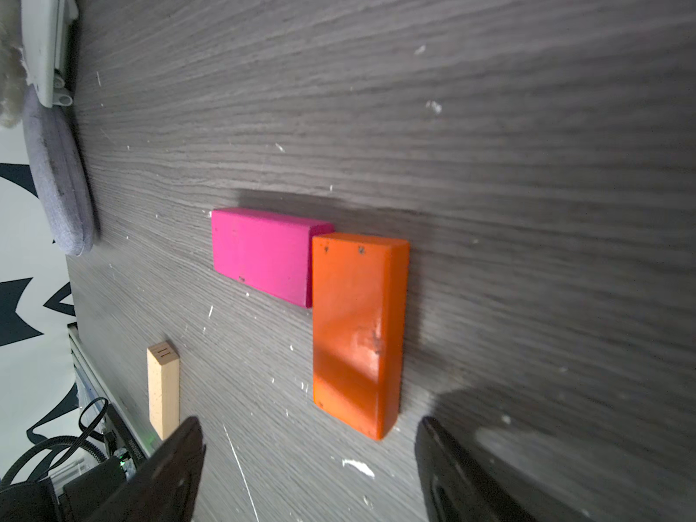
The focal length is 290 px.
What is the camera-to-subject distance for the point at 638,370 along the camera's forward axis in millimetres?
71

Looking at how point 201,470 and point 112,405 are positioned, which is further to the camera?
point 112,405

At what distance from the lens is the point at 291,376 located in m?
0.14

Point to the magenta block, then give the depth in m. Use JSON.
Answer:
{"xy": [265, 254], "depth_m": 0.111}

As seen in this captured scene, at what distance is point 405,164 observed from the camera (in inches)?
3.57

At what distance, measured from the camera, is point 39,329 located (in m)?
0.44

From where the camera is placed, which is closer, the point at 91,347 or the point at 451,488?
the point at 451,488

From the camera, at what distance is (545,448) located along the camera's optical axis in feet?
0.27

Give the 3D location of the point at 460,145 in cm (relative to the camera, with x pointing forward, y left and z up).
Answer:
(8.2, -2.9, 2.9)

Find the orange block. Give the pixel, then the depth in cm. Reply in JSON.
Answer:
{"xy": [358, 334], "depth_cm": 9.3}

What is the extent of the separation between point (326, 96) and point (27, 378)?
2.273 ft

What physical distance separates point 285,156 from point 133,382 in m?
0.32

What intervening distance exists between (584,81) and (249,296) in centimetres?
13.8

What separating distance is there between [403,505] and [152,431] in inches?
11.33

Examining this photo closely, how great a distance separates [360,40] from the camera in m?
0.09

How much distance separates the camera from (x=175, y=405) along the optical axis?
225 millimetres

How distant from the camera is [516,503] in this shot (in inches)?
2.57

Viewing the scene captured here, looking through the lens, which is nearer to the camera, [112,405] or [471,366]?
[471,366]

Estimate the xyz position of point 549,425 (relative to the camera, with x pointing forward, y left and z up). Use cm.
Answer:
(8.2, -5.1, -4.0)
